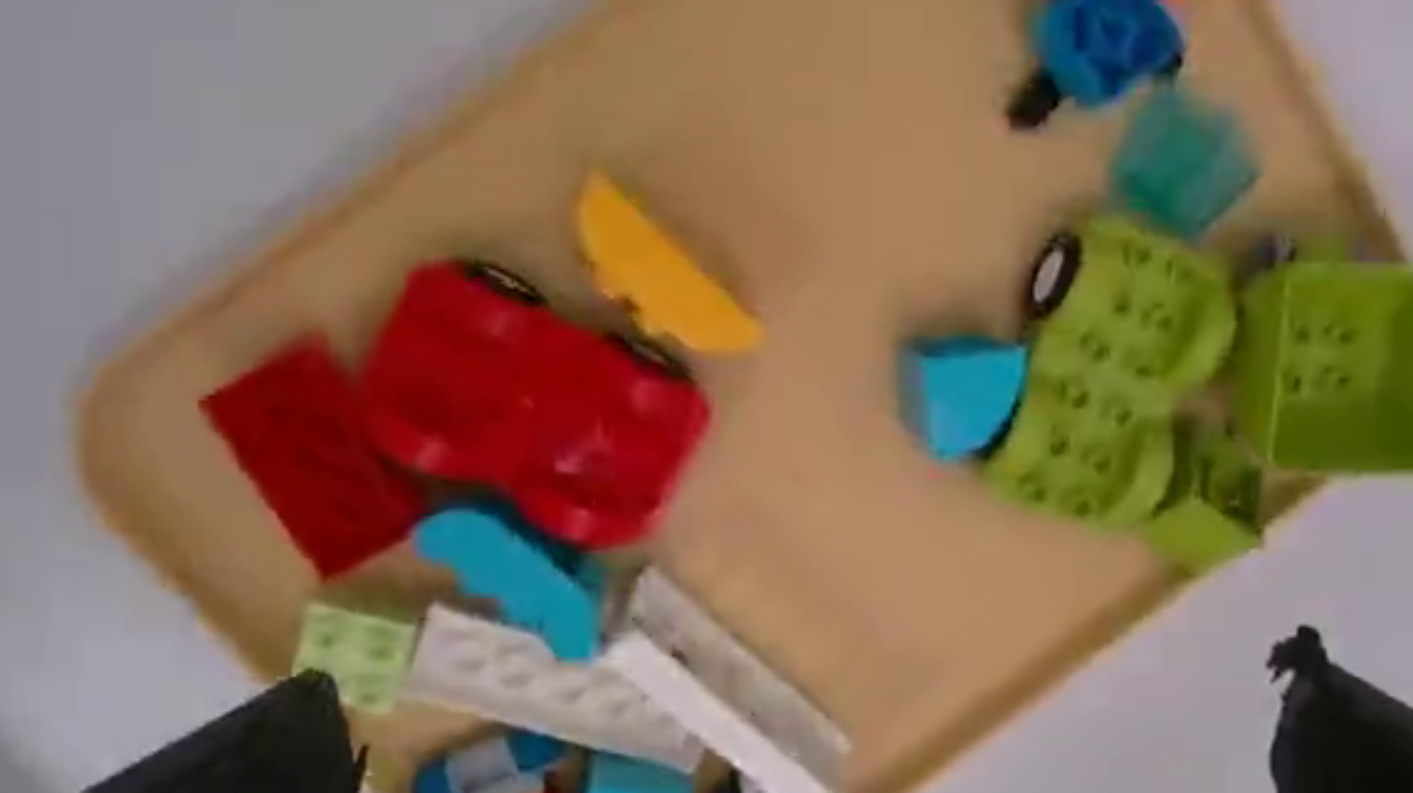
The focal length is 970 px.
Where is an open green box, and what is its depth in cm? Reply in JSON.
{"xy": [1352, 366], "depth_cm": 30.6}
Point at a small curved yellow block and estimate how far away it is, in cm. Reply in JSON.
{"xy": [660, 268], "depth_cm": 27.0}
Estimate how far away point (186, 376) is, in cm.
28.8
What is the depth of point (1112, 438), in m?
0.304
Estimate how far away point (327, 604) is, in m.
0.303
